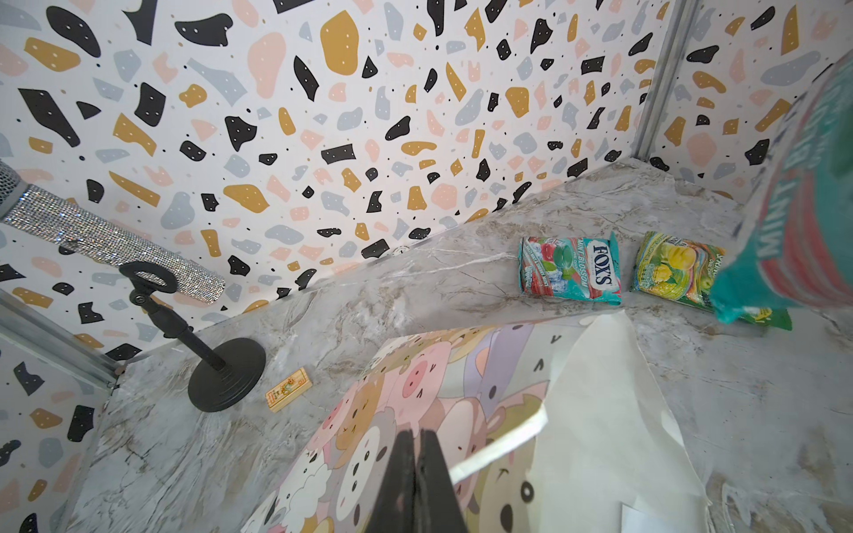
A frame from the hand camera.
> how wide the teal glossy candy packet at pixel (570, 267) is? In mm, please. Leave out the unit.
147
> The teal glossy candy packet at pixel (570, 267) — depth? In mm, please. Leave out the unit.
458
